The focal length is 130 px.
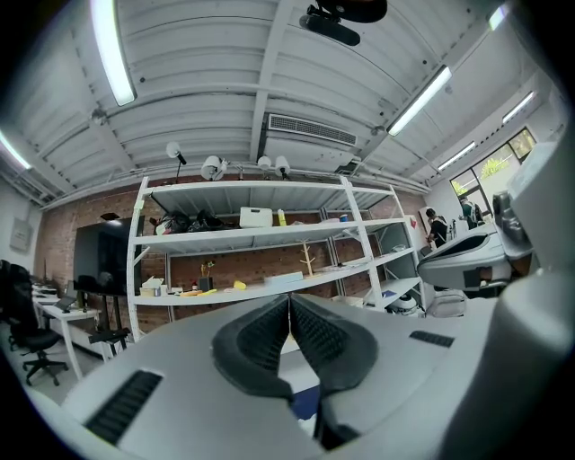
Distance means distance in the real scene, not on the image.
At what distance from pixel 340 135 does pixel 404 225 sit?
1514mm

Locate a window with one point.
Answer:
(499, 166)

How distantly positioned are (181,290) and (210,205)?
0.833 meters

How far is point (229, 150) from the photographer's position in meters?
1.721

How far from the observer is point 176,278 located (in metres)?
1.164

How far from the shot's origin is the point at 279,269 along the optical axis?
4.996 feet

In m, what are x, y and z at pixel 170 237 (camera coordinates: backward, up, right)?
(-0.749, -0.057, -0.793)

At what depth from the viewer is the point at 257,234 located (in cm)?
93.5

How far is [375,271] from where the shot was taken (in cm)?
110.3

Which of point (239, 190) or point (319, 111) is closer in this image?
point (239, 190)

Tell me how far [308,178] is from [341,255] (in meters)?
1.308

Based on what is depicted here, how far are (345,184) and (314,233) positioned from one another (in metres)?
0.663

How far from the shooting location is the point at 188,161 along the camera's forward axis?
1.660 metres

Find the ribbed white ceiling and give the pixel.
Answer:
(207, 99)

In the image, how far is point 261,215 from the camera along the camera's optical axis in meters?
0.991

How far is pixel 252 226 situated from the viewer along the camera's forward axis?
0.967 meters

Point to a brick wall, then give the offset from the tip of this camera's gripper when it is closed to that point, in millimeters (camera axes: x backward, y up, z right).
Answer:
(225,269), offset (-1247, -387, -673)

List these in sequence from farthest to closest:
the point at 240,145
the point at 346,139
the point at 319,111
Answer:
the point at 240,145 → the point at 346,139 → the point at 319,111

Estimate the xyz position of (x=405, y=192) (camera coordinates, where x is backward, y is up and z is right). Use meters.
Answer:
(-3.172, 1.075, 3.461)

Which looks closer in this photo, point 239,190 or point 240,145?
point 239,190
